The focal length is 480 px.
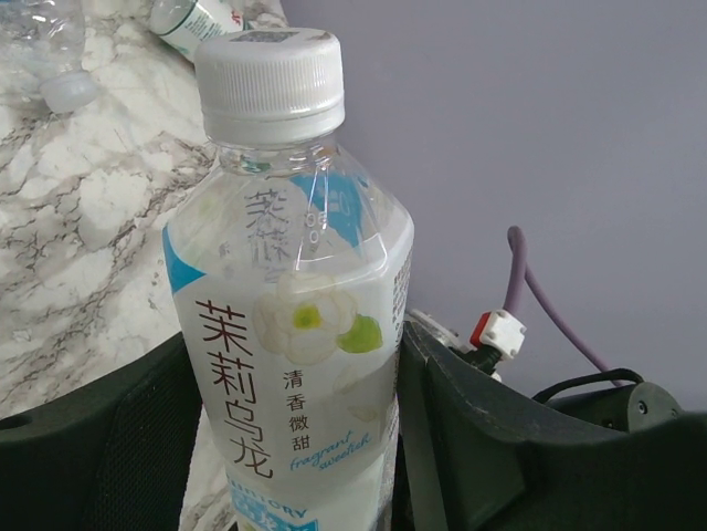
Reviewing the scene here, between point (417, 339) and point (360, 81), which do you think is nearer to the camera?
point (417, 339)

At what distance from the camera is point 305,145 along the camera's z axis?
0.101 metres

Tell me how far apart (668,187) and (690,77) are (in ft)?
0.409

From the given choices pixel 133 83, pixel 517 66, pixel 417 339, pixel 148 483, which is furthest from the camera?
pixel 517 66

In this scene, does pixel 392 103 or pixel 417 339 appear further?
pixel 392 103

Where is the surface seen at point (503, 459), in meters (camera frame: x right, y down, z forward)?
(0.019, 0.025, 0.062)

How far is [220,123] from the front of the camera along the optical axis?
0.096 meters

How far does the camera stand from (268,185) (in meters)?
0.103

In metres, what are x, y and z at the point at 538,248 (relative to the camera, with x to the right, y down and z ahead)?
(0.259, -0.024, 0.689)

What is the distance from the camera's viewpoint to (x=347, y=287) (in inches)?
3.96

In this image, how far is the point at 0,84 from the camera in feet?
0.956

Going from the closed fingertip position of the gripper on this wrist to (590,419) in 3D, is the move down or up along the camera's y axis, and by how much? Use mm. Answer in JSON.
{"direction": "down", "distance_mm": 60}

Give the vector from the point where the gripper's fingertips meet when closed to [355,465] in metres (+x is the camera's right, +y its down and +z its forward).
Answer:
(0.017, 0.036, -0.014)

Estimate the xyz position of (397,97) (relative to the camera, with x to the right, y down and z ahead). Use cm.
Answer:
(6.0, -23.3, 67.3)

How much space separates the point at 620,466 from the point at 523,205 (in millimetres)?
670

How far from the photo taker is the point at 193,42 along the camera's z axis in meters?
0.410

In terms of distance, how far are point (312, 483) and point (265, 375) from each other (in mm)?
44

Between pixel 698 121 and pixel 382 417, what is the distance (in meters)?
0.621

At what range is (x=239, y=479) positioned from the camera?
0.137 meters

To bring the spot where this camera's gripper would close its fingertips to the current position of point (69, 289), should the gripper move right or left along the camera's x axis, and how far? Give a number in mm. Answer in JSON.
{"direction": "left", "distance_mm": 174}

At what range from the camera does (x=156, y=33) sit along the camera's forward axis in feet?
1.331

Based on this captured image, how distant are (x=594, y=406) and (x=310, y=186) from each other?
221mm

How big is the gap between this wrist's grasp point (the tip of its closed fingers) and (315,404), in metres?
0.038

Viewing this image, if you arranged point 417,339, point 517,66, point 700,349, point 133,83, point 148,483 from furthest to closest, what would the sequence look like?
1. point 700,349
2. point 517,66
3. point 133,83
4. point 417,339
5. point 148,483

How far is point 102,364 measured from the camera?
1.047 ft

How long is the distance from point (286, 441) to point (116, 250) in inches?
11.08

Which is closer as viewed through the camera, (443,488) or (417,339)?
(443,488)
